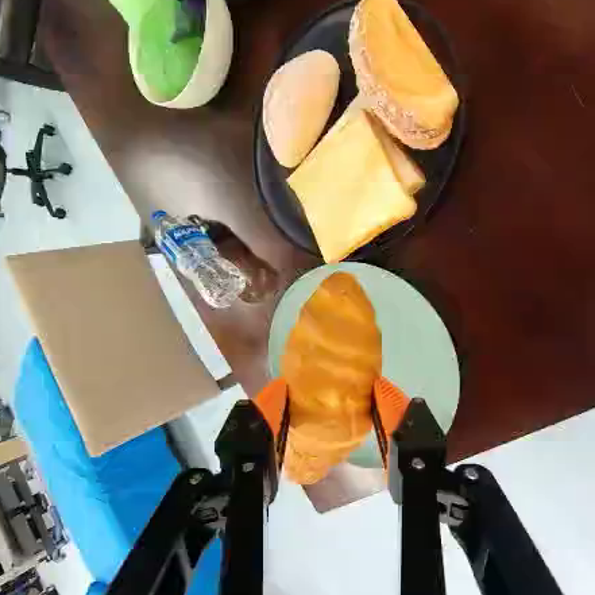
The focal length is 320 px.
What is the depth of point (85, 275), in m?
0.725
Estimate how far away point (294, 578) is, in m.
1.700
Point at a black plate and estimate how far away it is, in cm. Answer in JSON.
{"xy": [324, 34], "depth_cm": 34.4}
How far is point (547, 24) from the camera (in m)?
0.254
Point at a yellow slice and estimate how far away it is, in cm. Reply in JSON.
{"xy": [346, 184], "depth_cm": 33.1}
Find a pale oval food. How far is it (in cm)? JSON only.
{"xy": [300, 95], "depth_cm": 32.7}
